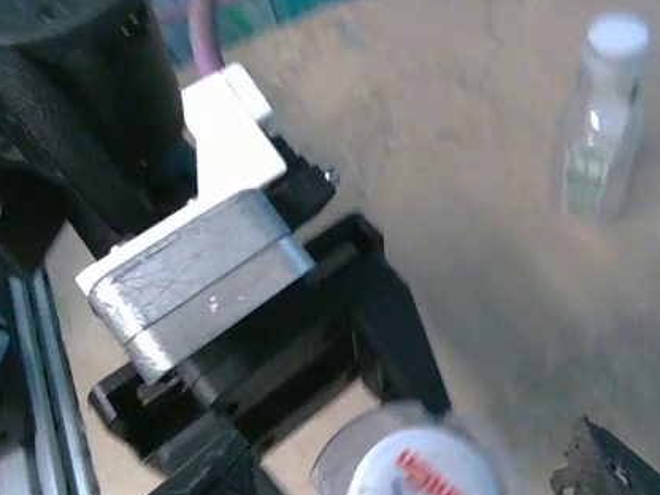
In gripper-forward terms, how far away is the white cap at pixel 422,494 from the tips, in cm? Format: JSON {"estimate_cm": 1.8}
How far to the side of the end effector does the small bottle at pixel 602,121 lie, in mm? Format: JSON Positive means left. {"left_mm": -128}
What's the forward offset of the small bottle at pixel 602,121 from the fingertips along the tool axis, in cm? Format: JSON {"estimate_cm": 34.4}
